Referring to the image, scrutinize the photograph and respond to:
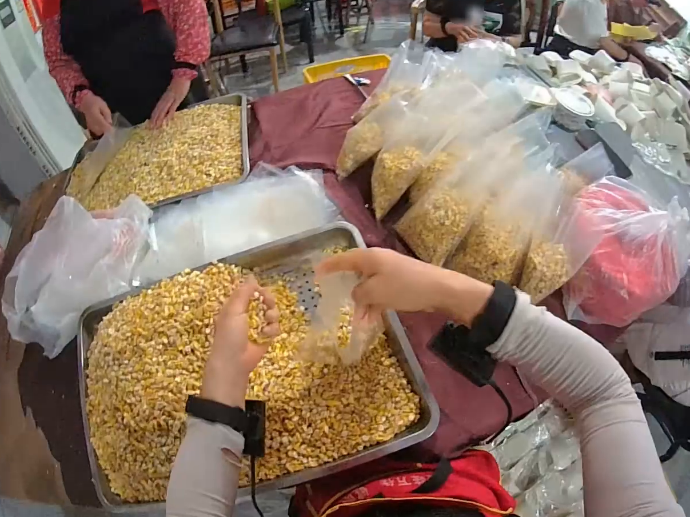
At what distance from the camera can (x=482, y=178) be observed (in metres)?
0.576

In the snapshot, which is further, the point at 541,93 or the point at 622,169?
the point at 541,93

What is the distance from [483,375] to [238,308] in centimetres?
27.2

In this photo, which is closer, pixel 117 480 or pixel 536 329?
pixel 536 329

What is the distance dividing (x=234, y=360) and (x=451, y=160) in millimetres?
518

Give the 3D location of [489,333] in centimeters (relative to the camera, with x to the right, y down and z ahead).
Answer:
(12.6, 6.6, 28.5)

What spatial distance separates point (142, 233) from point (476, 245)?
2.116 ft

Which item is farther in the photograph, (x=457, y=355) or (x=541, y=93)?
(x=541, y=93)

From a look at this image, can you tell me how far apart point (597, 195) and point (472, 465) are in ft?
1.795

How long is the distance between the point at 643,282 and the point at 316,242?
60.6cm

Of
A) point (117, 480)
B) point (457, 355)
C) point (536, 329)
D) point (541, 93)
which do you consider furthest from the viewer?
point (541, 93)

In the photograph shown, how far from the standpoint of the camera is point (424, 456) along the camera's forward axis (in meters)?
0.457

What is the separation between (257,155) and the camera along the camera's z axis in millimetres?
805

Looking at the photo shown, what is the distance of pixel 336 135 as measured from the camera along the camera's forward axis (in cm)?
80.3

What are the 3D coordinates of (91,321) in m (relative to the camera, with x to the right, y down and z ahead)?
(-0.512, 0.122, 0.558)

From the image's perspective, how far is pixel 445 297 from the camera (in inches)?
11.52

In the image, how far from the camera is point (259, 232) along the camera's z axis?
64.1cm

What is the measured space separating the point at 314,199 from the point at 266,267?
160 mm

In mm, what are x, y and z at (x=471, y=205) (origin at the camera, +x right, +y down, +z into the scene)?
(214, -90, 562)

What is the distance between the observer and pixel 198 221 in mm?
658

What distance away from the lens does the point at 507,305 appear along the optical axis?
276 millimetres

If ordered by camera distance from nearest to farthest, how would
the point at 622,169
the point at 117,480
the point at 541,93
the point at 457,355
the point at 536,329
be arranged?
the point at 536,329 < the point at 457,355 < the point at 117,480 < the point at 622,169 < the point at 541,93

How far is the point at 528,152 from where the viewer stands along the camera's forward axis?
1.944 feet
